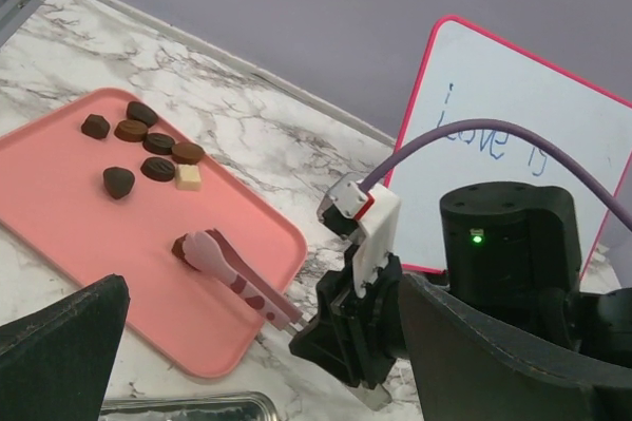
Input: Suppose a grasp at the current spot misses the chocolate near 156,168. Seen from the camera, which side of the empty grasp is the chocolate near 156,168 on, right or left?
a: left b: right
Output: a
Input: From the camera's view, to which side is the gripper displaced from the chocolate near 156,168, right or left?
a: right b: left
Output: a
